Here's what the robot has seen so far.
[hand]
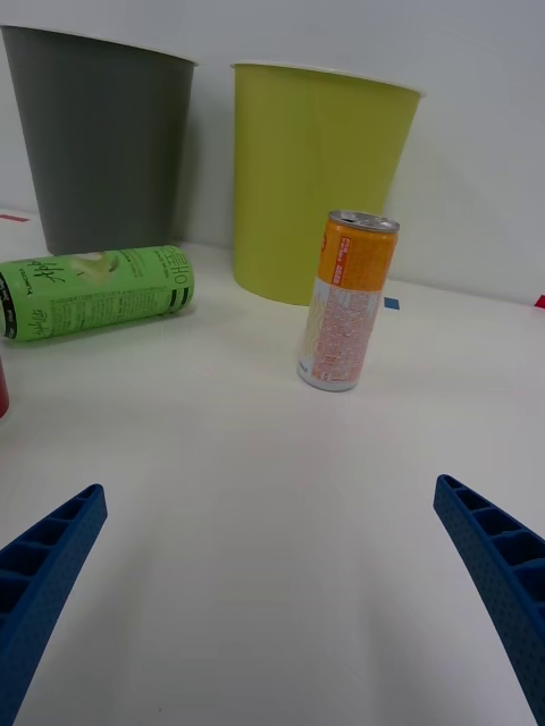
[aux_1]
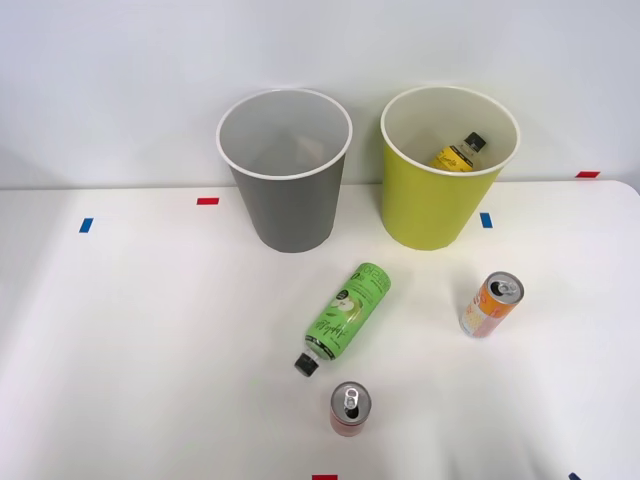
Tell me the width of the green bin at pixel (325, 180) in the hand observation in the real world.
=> 0.171 meters
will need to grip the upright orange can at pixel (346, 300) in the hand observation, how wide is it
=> 0.049 meters
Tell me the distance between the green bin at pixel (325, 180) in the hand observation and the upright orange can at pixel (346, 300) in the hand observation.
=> 0.177 meters
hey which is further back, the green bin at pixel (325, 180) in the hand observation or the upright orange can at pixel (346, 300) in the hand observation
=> The green bin
